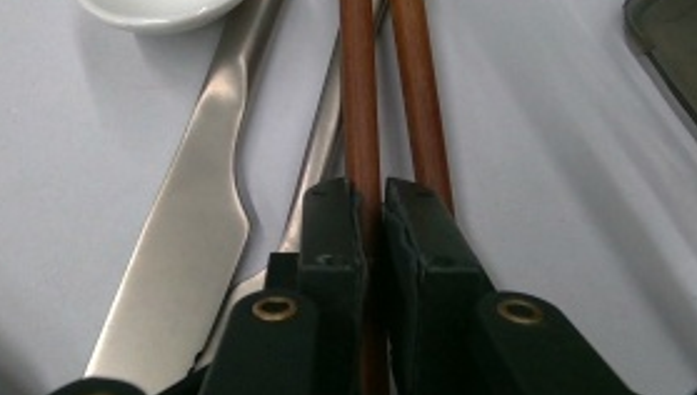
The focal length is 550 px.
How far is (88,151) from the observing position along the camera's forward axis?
0.116m

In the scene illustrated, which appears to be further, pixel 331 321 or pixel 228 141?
pixel 228 141

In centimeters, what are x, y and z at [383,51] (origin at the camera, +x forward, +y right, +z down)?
(12.8, 0.8, -3.4)

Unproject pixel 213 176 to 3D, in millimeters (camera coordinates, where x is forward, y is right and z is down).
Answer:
(112, -28, -4)

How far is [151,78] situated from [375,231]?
0.066 meters

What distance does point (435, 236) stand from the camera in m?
0.078

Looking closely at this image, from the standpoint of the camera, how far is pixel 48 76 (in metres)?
0.121

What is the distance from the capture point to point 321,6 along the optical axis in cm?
12.9

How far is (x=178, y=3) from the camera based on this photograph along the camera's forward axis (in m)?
0.107

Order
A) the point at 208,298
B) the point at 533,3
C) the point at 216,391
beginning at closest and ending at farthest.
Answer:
the point at 216,391
the point at 208,298
the point at 533,3

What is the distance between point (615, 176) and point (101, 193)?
0.358 ft

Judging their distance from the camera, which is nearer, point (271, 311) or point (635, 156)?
point (271, 311)

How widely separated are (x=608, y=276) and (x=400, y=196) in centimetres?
5.1

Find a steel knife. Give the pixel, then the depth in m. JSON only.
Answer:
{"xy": [196, 193], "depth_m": 0.111}

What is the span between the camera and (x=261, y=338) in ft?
0.203

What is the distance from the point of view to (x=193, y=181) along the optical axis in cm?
11.2

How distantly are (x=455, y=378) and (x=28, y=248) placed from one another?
0.089m

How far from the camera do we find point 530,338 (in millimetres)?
64
